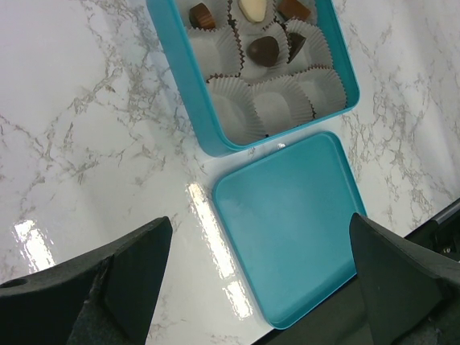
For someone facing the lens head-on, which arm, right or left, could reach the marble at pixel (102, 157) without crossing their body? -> right
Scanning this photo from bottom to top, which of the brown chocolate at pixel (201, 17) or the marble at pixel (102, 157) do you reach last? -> the brown chocolate
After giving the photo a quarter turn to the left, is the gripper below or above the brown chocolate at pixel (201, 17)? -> above
